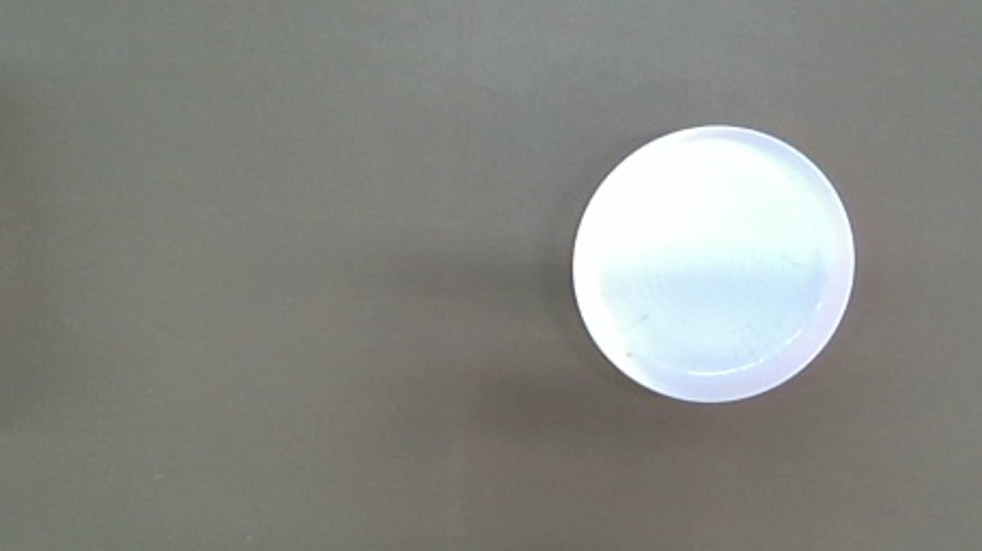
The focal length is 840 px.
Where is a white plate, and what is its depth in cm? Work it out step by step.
Pixel: (713, 259)
Edges: (573, 264), (853, 264)
Span in the image = 853 - 573 = 280 px
Actual span ≈ 18.5 cm
Distance from the camera = focal length × actual span / span in the image = 840 × 18.5 / 280 = 55.5 cm
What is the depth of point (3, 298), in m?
0.57
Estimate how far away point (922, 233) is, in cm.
56.3
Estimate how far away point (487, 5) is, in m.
0.54
